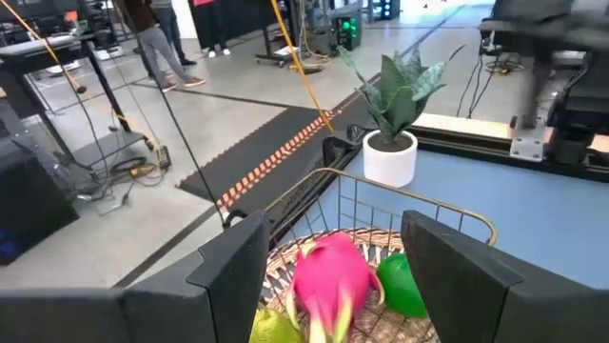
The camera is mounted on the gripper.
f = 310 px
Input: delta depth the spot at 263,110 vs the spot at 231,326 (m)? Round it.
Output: roughly 3.2 m
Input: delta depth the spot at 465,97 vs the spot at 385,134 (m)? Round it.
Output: roughly 2.3 m
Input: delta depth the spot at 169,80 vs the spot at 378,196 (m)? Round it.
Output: roughly 3.9 m
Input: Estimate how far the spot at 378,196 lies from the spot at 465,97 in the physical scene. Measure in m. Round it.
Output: roughly 2.8 m
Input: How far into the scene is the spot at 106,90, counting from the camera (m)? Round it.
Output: roughly 2.9 m
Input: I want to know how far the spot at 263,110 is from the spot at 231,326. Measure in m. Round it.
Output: roughly 3.4 m
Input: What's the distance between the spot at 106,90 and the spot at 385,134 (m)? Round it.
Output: roughly 3.2 m
